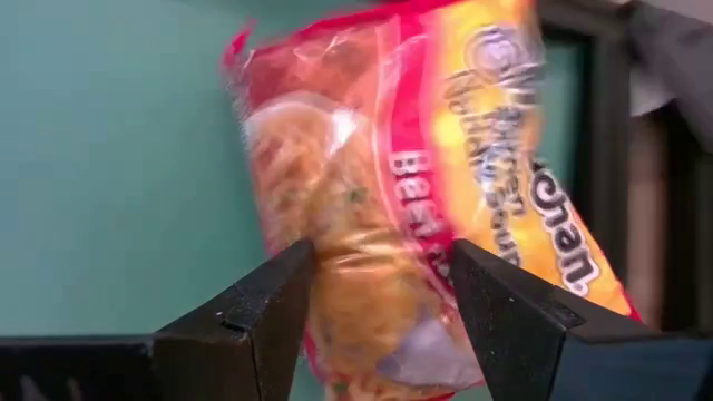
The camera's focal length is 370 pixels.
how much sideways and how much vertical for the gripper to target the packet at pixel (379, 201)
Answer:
0.4 cm to the left and 2.0 cm up should do it.
